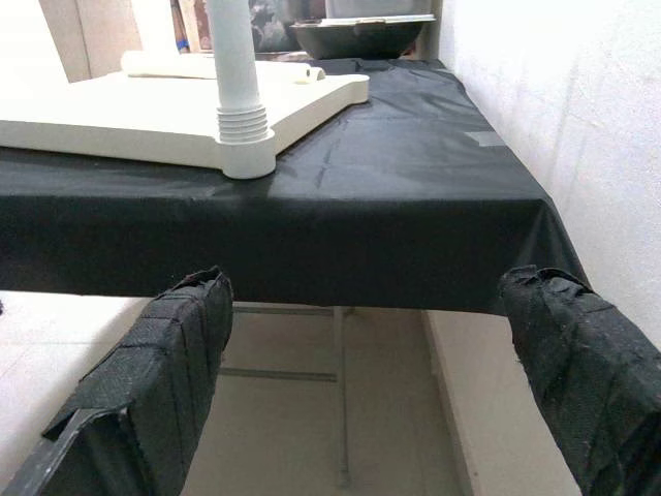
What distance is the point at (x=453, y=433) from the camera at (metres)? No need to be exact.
approximately 0.88 metres
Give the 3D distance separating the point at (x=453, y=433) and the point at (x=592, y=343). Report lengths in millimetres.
approximately 923 millimetres
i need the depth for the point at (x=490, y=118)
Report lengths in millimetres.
approximately 692 millimetres
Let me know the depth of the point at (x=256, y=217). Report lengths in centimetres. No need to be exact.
approximately 35 centimetres
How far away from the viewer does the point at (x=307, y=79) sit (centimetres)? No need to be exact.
approximately 62 centimetres
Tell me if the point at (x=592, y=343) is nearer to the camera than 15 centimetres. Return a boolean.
true
